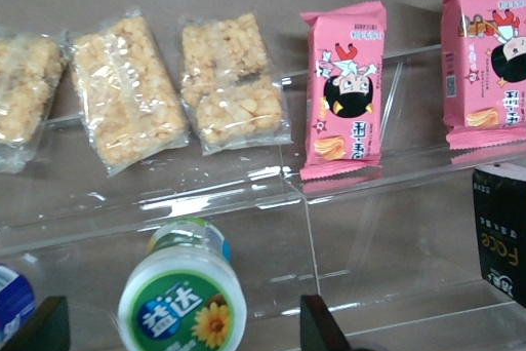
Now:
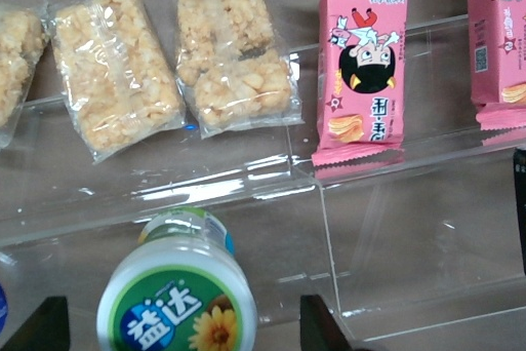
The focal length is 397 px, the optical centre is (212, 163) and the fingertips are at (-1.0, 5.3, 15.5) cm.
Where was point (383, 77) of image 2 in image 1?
[363, 103]
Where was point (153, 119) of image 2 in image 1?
[160, 138]
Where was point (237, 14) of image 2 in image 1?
[235, 44]
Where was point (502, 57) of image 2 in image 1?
[467, 87]
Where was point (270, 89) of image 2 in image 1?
[263, 113]
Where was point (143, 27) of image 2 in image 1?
[151, 55]
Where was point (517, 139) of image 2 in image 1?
[482, 158]
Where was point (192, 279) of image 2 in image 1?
[195, 281]
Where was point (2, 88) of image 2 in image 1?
[28, 110]
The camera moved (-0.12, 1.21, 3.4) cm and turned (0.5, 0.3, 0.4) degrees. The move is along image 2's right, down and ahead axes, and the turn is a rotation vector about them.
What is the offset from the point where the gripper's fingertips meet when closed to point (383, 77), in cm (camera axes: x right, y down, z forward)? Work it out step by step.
In image 1: (363, 103)
Lens distortion: small
Without the rotation = (363, 103) rotated by (-0.5, -0.3, -0.4) degrees = (360, 106)
Parallax in y = 106 − 77 = 29 px
Pixels from centre = 106 − 163 = -57 px
Depth = (focal length × move down − pixels from centre × move ahead) / parallax = (397 × 1.21 − (-57) × 3.4) / 29 = (480.37 − (-193.8)) / 29 = 674.17 / 29 = 23.2 cm
Right of the camera = (x − centre x) × depth / focal length = (383 − 212) × 23.2 / 397 = 10.0 cm
Down from the camera = (y − centre y) × depth / focal length = (77 − 163) × 23.2 / 397 = -5.0 cm
Offset = (right, down, depth) − fingertips = (10.0, -5.0, 23.2) − (-1.0, 5.3, 15.5) = (11.0, -10.3, 7.7) cm
Between the fingers? no
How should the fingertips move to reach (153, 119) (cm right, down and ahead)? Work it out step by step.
In image 1: (160, 138)
Lens distortion: small
Without the rotation = (160, 138) rotated by (-0.5, -0.3, -0.4) degrees = (158, 142)
Parallax in y = 142 − 119 = 23 px
Pixels from centre = 142 − 163 = -21 px
Depth = (focal length × move down − pixels from centre × move ahead) / parallax = (397 × 1.21 − (-21) × 3.4) / 23 = (480.37 − (-71.4)) / 23 = 551.77 / 23 = 24.0 cm
Right of the camera = (x − centre x) × depth / focal length = (153 − 212) × 24.0 / 397 = -3.6 cm
Down from the camera = (y − centre y) × depth / focal length = (119 − 163) × 24.0 / 397 = -2.7 cm
Offset = (right, down, depth) − fingertips = (-3.6, -2.7, 24.0) − (-1.0, 5.3, 15.5) = (-2.6, -8.0, 8.5) cm
Between the fingers? no
